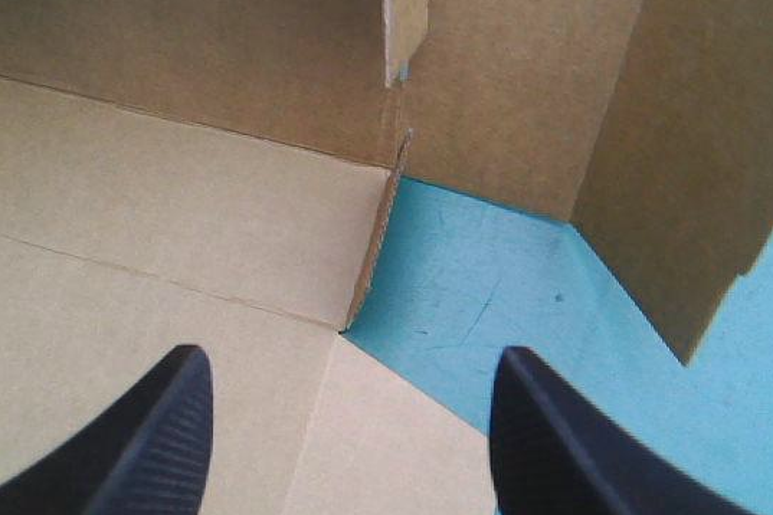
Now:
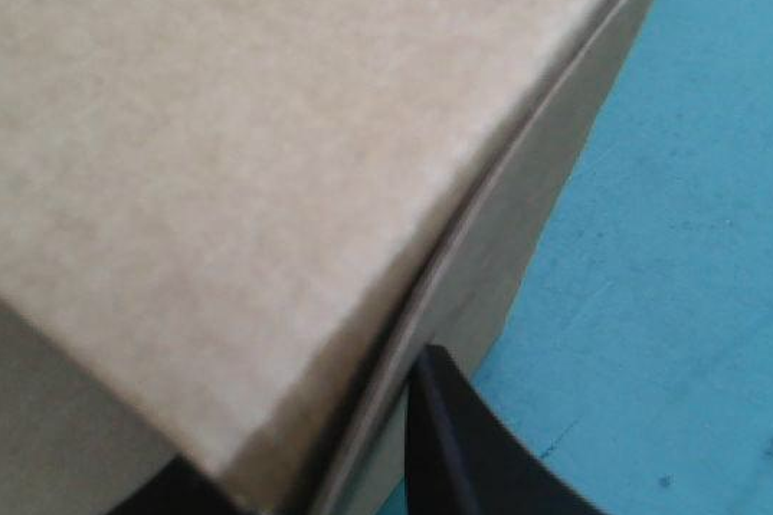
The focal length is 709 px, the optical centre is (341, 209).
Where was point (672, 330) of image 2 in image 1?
[527, 219]
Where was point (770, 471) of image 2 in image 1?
[602, 281]
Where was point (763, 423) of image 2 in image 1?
[591, 256]
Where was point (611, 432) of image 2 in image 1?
[508, 290]
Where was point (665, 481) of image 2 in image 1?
[545, 306]
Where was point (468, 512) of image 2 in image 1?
on the gripper
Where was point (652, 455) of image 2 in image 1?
[535, 294]
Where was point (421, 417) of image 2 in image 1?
on the gripper
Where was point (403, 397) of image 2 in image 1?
on the gripper
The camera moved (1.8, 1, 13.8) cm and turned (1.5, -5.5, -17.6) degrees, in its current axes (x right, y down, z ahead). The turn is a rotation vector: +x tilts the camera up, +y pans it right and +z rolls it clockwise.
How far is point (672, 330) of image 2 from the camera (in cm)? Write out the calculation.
Match in image 1: (527, 219)
Lens distortion: small
With the camera's turn undone = (527, 219) rotated by (-1.5, 5.5, 17.6) degrees = (586, 306)
Parallax in x = 586 - 672 = -86 px
Pixels from centre = 586 - 341 = 245 px
Depth = (focal length * move right - pixels from centre * move ahead) / parallax = (709 * 1.8 - 245 * 13.8) / (-86) = (1276.2 - 3381) / (-86) = -2104.8 / (-86) = 24.5 cm
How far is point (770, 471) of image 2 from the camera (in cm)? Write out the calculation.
Match in image 1: (602, 281)
Lens distortion: small
With the camera's turn undone = (602, 281) rotated by (-1.5, 5.5, 17.6) degrees = (644, 392)
Parallax in x = 644 - 770 = -126 px
Pixels from centre = 644 - 341 = 303 px
Depth = (focal length * move right - pixels from centre * move ahead) / parallax = (709 * 1.8 - 303 * 13.8) / (-126) = (1276.2 - 4181.4) / (-126) = -2905.2 / (-126) = 23.1 cm
